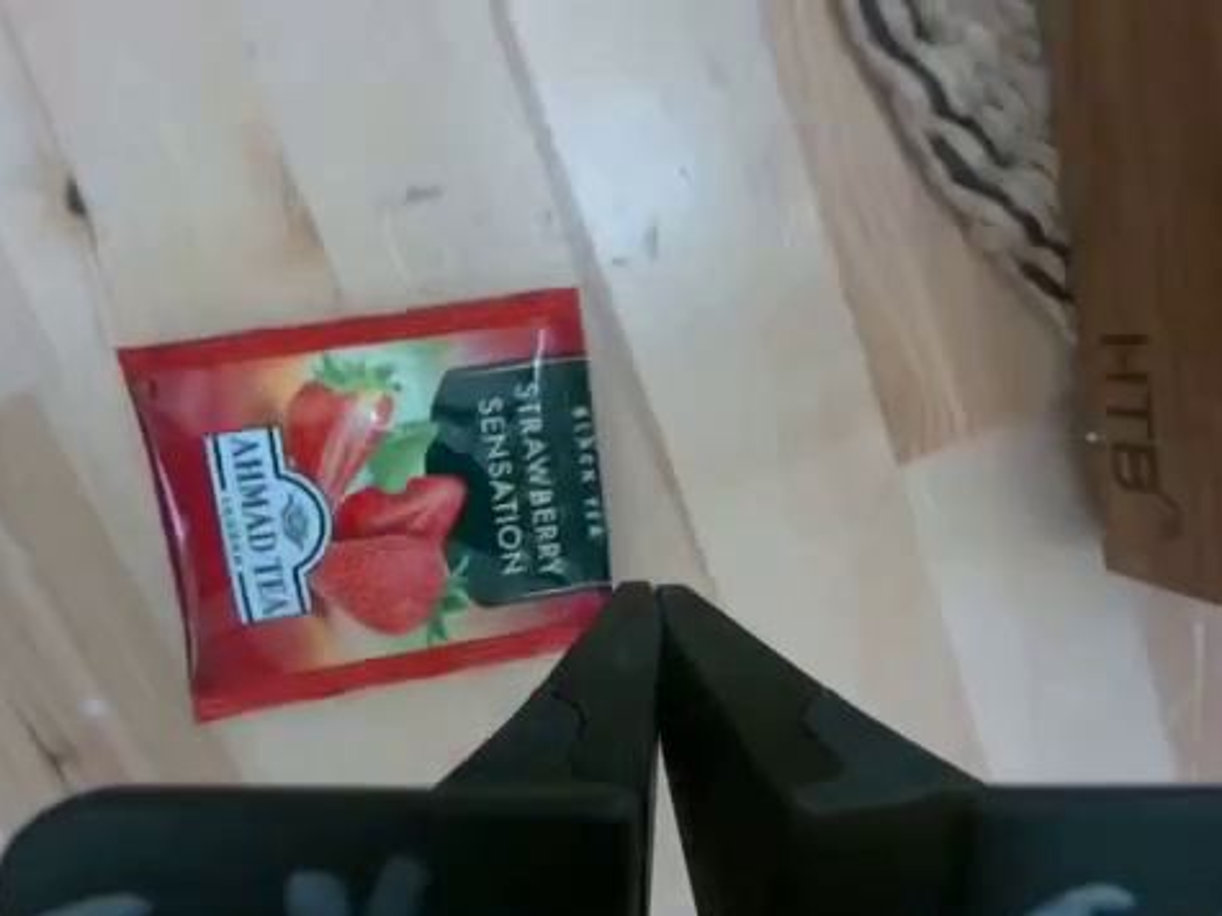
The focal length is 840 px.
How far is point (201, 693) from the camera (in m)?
0.141
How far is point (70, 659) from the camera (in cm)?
14.0
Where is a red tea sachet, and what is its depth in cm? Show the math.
Pixel: (374, 448)
Endpoints: (168, 535), (596, 448)
Span in the image = sqrt((596 - 168)^2 + (535 - 448)^2) = 437 px
Actual span: about 7.3 cm
Depth = focal length * actual span / span in the image = 840 * 7.3 / 437 = 14.0 cm
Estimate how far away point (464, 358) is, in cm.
14.3
